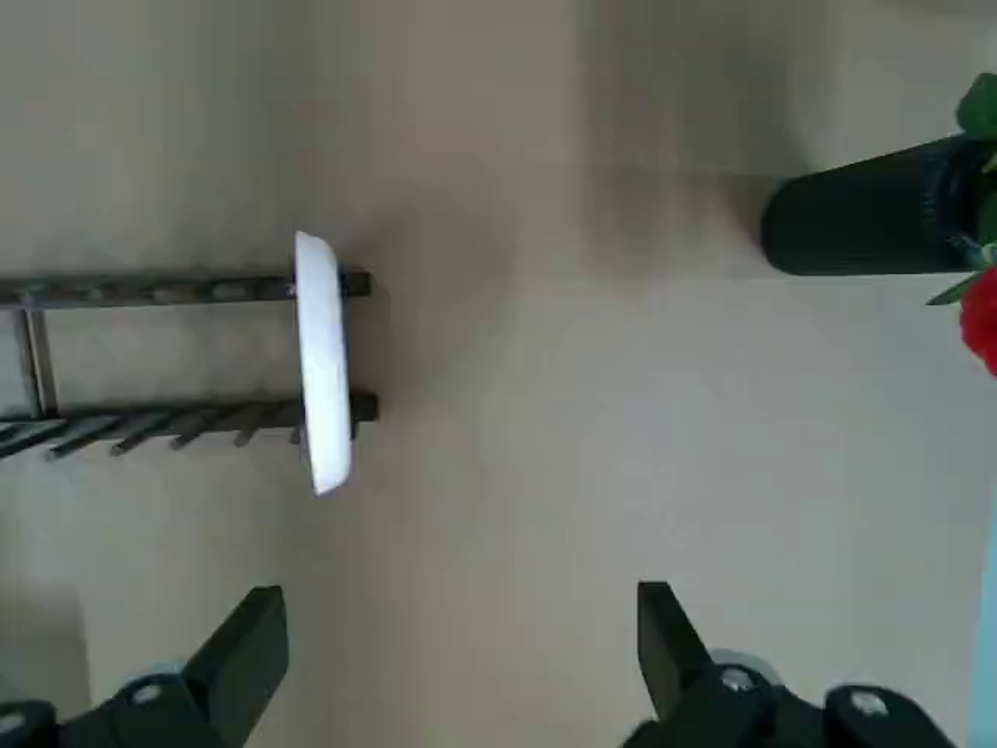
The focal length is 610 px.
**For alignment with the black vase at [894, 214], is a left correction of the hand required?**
No

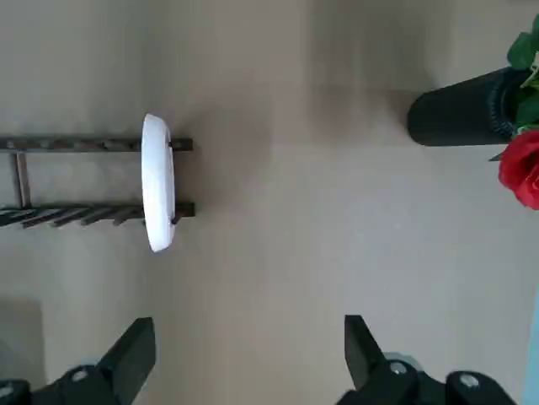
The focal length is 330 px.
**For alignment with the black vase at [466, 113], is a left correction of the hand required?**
No

